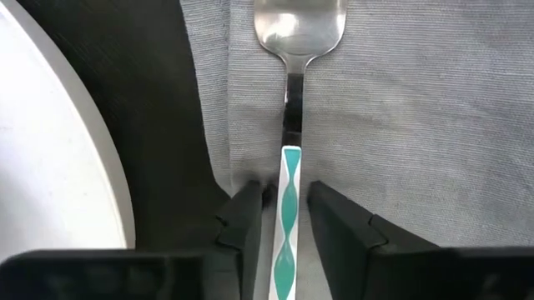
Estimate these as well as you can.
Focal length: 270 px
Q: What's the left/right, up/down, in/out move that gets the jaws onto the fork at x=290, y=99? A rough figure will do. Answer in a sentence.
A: The fork at x=290, y=99 is 0.00 meters to the left, 0.04 meters up and 0.00 meters back.
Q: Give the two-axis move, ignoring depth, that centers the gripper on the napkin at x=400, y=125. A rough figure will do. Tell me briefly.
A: About 0.04 meters to the right and 0.03 meters up.
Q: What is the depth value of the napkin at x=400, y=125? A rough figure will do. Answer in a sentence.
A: The napkin at x=400, y=125 sits about 0.10 meters away.
